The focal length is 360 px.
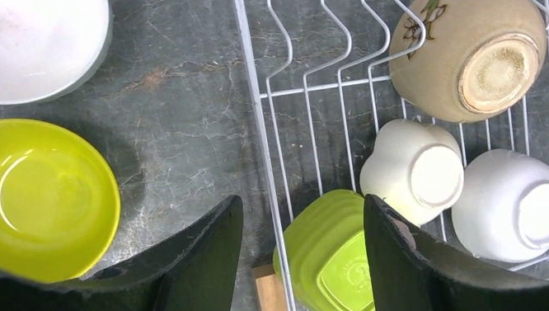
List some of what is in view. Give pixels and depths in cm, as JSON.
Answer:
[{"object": "dish rack", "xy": [262, 134], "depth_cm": 30.8}, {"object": "white bowl", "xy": [413, 170], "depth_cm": 27.1}, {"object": "tan bowl", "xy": [466, 46], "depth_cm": 22.5}, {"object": "lime green bowl", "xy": [326, 261], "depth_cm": 25.5}]

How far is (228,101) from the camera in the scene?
30.8 centimetres

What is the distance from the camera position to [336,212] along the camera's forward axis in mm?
274

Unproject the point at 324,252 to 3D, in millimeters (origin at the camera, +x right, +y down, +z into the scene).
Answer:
(37, 71, 258)

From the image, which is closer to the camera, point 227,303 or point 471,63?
point 227,303

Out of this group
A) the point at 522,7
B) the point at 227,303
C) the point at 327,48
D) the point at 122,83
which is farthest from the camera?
the point at 327,48

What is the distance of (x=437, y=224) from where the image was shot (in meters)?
0.353

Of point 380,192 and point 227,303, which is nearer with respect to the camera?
point 227,303

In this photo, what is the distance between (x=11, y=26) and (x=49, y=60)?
0.101ft

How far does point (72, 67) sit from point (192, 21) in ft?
0.315

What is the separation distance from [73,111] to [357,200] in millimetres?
231

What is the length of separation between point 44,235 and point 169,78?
0.150m

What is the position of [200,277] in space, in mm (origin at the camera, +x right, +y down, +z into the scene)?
(-18, 30, 90)

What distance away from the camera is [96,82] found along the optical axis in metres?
0.288

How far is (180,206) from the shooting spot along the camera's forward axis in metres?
0.306

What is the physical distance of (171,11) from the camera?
29.5 centimetres

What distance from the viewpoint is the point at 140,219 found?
0.985ft

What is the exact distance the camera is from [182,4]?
0.972ft
